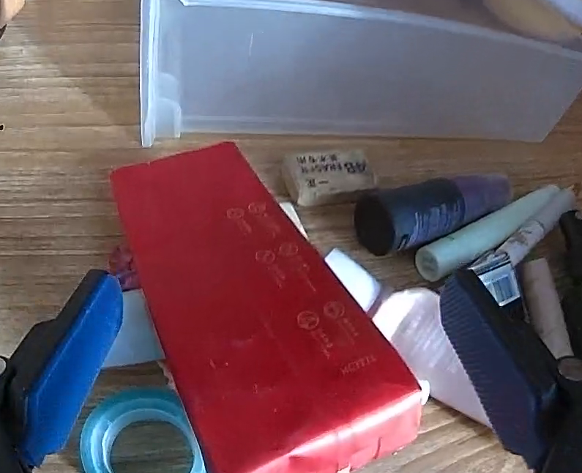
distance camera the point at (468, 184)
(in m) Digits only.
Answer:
0.193
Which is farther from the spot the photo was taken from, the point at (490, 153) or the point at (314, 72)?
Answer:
point at (490, 153)
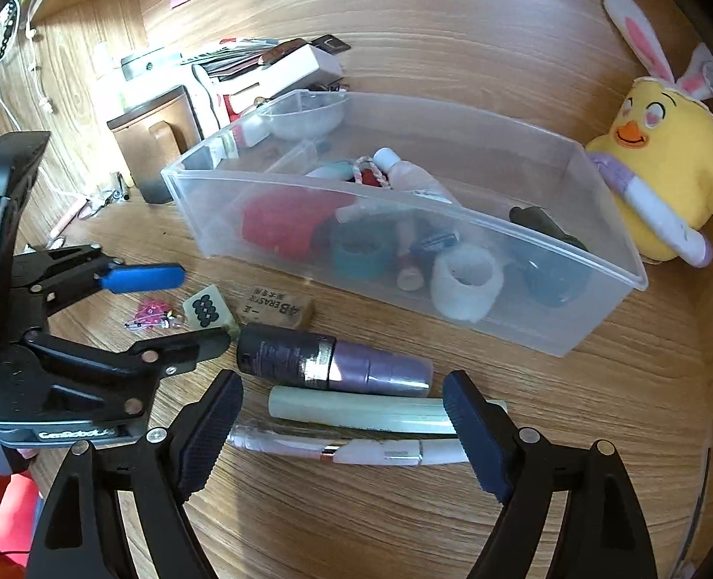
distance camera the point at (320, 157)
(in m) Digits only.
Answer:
0.276
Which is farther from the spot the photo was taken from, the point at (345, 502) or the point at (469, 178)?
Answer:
point at (469, 178)
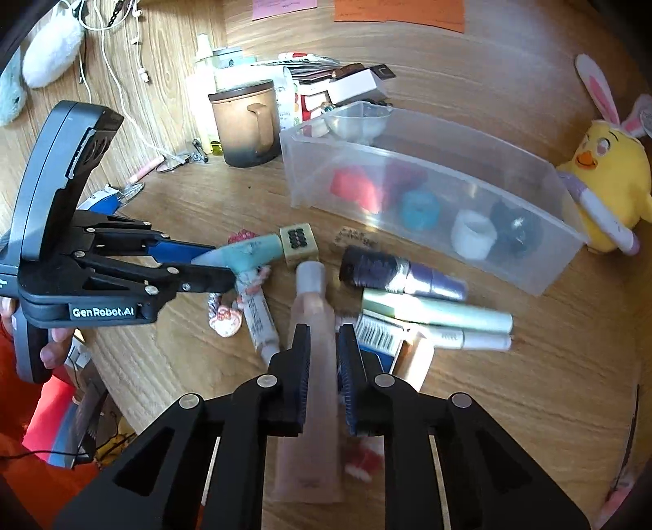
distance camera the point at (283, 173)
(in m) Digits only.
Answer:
0.294
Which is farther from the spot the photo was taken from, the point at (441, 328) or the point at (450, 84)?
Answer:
point at (450, 84)
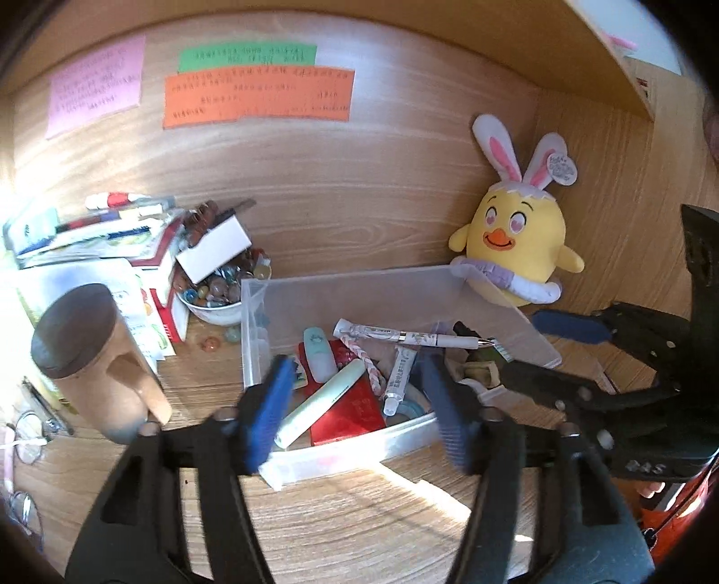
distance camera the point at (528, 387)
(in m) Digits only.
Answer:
0.116
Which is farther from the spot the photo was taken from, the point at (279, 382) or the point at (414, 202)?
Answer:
point at (414, 202)
